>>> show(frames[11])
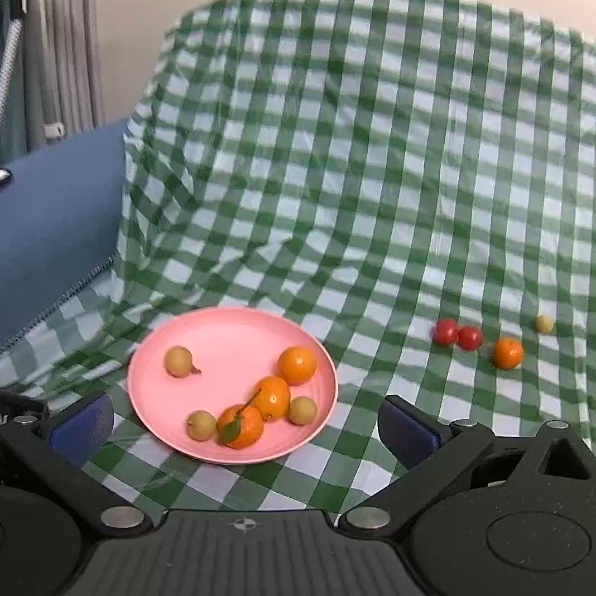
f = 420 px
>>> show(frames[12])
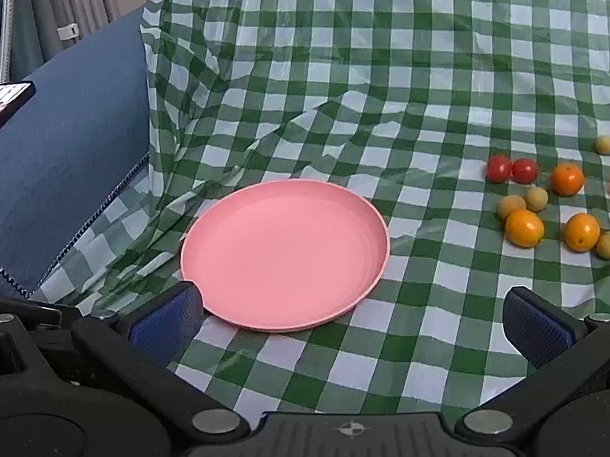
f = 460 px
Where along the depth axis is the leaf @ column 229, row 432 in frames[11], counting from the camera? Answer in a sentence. The z-distance from the camera to the leaf @ column 229, row 432 in frames[11] is 0.335 m.
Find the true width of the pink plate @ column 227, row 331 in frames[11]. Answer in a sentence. The physical width of the pink plate @ column 227, row 331 in frames[11] comes out to 0.199 m.
